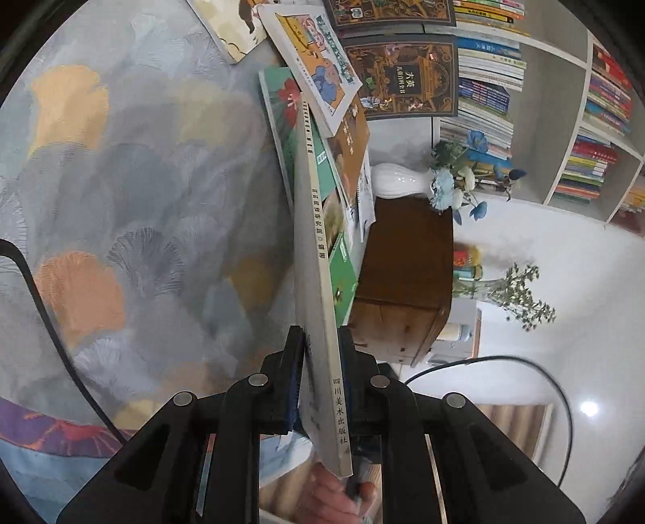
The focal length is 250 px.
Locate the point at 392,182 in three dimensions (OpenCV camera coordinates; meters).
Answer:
(0.178, -0.212, 0.560)

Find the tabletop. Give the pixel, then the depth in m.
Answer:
(133, 209), 0.100 m

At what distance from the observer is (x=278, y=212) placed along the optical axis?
0.23 meters

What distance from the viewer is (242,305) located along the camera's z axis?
19.9 cm

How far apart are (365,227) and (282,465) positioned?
19.24 inches

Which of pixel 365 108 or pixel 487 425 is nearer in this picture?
pixel 487 425

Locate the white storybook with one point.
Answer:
(319,306)

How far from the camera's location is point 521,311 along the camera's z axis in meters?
0.79

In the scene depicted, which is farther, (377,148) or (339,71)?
(377,148)

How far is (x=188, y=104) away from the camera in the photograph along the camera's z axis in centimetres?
11.4

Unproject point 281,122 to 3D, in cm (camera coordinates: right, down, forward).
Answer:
(-3.3, -12.6, 18.5)

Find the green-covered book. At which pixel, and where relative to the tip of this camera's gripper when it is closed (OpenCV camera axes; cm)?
(282,109), offset (-3.2, -17.4, 5.1)

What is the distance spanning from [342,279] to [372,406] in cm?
34.4

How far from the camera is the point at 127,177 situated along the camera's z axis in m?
0.09

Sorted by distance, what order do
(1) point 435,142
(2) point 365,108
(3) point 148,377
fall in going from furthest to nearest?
(1) point 435,142
(2) point 365,108
(3) point 148,377

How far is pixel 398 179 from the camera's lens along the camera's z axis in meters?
0.56

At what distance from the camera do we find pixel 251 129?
174mm

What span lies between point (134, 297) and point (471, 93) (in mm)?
711

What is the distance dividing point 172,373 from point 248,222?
0.13 meters

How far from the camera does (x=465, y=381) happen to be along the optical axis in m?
1.45
